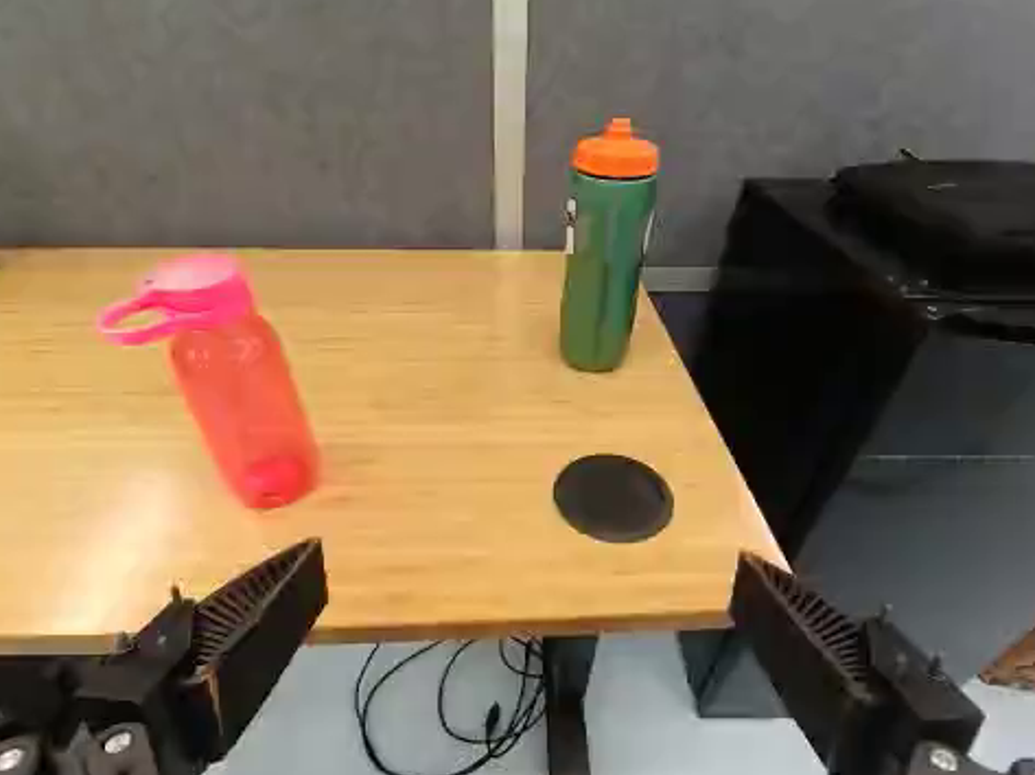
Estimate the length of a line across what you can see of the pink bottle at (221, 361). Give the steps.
Actual size ≈ 17.3 cm
Opposite edges: (150, 274), (319, 481)
Size in pixels = √((319 - 150)² + (481 - 274)²) = 267 px
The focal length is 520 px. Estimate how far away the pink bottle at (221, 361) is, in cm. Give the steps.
Distance from the camera = focal length · actual size / size in pixels = 520 · 17.3 / 267 = 33.7 cm
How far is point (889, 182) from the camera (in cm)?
60.9
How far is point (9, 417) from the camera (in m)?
0.45
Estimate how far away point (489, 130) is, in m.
0.72
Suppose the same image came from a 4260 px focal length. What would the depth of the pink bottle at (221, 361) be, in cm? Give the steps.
Distance from the camera = focal length · actual size / size in pixels = 4260 · 17.3 / 267 = 276.0 cm
